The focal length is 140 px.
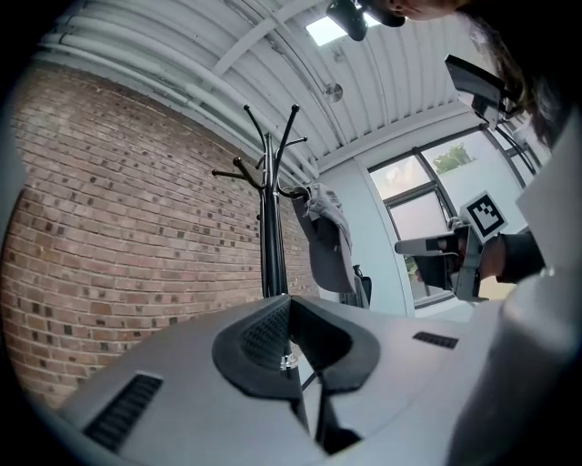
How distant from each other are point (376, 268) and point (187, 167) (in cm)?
215.9

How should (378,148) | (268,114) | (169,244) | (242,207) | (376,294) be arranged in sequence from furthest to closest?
(378,148), (376,294), (268,114), (242,207), (169,244)

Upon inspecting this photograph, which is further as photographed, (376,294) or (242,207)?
(376,294)

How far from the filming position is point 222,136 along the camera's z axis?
114.7 centimetres

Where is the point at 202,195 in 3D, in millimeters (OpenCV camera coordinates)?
(-633, -261, 856)

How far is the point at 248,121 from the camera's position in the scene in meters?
1.107

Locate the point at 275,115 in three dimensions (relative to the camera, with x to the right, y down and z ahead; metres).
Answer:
(-0.189, -1.409, 1.355)

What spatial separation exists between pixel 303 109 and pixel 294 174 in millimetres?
885

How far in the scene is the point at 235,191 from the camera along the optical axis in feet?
3.728

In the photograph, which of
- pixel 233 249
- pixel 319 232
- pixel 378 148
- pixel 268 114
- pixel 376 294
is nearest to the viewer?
pixel 319 232

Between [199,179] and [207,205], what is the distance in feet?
0.685

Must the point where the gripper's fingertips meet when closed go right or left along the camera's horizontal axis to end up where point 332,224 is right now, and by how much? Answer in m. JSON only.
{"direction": "right", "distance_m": 0.080}

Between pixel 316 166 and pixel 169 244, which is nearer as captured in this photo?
pixel 169 244

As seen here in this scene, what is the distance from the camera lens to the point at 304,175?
1962mm

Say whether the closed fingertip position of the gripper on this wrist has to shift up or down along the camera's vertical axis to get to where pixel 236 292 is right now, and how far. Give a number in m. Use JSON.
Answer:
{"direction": "down", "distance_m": 0.370}

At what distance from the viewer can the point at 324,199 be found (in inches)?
11.61

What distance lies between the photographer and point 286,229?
167.4 centimetres

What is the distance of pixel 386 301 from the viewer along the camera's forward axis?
4.493ft

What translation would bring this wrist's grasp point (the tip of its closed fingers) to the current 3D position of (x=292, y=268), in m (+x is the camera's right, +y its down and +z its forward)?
(-0.001, 0.358, 1.419)

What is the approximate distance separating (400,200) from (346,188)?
2.783ft

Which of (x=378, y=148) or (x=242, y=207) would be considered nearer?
(x=242, y=207)

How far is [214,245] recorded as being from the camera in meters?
0.841

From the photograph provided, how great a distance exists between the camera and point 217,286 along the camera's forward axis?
0.775m

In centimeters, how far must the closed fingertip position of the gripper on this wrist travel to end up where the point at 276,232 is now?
20.4

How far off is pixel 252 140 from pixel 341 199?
1.456m

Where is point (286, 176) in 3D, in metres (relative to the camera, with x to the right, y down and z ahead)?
(-0.072, -0.833, 1.957)

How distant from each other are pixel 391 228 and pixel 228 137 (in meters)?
2.168
